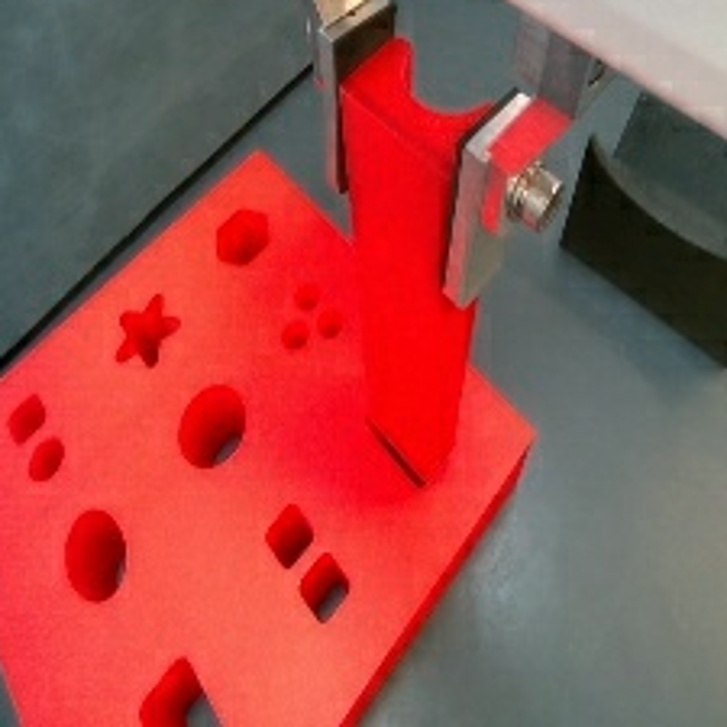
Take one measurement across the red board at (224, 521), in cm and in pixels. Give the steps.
Actual size ≈ 23.1 cm
Opposite edges: (46, 340), (379, 678)
Size in pixels = √((379 - 46)² + (678 - 340)²) = 474 px
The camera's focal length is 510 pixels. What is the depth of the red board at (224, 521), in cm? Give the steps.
Distance = focal length × actual size / size in pixels = 510 × 23.1 / 474 = 24.9 cm
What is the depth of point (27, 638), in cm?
22.3
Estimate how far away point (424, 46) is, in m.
0.451
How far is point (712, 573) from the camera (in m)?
0.264
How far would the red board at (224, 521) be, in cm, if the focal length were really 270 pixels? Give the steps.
Distance = focal length × actual size / size in pixels = 270 × 23.1 / 474 = 13.2 cm
